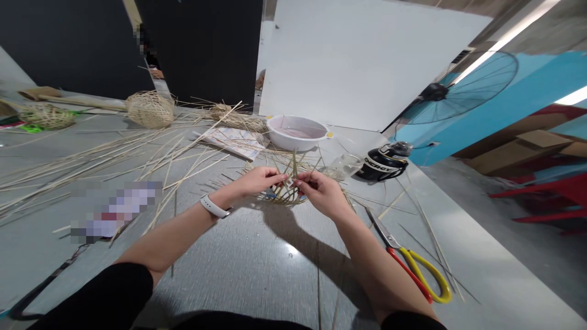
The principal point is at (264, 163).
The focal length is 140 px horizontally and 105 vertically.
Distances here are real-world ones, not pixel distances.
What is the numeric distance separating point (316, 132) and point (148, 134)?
76.7 cm

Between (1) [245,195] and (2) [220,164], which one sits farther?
(2) [220,164]

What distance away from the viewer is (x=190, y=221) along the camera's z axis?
0.23m

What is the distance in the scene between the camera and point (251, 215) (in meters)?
0.37

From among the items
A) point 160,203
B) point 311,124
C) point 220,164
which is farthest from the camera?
point 311,124

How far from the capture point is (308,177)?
0.29 meters

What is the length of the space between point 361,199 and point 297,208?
230mm

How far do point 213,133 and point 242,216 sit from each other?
1.626ft

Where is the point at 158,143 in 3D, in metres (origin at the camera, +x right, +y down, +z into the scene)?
(-0.417, -0.107, 0.568)

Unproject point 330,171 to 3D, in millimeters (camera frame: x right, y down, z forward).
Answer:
(249, 38, 543)

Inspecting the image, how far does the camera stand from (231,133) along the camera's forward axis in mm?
684

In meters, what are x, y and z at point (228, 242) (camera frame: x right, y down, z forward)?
(-0.079, 0.229, 0.315)

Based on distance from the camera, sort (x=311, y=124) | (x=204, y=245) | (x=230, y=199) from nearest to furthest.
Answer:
(x=230, y=199)
(x=204, y=245)
(x=311, y=124)

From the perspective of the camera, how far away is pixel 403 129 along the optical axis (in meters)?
1.89

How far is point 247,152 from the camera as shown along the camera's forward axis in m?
0.57

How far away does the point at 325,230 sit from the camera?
36.7cm

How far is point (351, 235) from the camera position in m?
0.23

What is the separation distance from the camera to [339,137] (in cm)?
86.5

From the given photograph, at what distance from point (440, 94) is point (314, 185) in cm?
216.5

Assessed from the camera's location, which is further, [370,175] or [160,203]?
[370,175]

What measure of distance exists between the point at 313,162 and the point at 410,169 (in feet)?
1.56

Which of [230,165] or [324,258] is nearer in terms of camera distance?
[324,258]

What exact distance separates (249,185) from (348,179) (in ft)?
1.43
